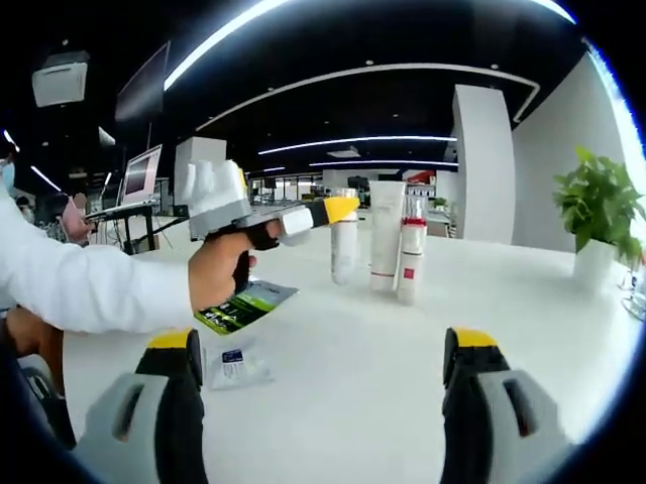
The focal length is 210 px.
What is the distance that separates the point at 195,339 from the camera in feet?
0.30

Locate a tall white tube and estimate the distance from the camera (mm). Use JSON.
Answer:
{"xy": [385, 234], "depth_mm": 329}

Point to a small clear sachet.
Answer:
[230,365]

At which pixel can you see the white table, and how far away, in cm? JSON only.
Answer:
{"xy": [424, 353], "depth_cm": 18.6}

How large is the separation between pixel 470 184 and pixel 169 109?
497.4 cm

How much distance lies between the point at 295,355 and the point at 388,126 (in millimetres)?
4565

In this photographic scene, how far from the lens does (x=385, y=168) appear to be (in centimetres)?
477.0

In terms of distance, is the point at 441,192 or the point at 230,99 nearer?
the point at 230,99

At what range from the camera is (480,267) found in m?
0.45

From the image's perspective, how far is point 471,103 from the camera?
5.754 feet

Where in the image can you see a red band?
(414, 221)

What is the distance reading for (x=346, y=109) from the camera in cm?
327.9

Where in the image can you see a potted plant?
(602, 227)

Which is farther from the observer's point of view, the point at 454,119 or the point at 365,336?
the point at 454,119

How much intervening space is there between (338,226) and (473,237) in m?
2.69

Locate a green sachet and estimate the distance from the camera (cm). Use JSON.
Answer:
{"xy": [242, 307], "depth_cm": 28.9}

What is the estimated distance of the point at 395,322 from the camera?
10.04 inches

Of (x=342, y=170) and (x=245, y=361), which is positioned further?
(x=342, y=170)

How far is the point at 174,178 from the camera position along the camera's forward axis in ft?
14.26

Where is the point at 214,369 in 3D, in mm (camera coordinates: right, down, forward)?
(-104, 125, 159)

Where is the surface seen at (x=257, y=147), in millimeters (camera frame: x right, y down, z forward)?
(-1654, -2425, 4974)

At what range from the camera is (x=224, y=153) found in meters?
4.44

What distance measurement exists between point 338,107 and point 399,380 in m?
3.97
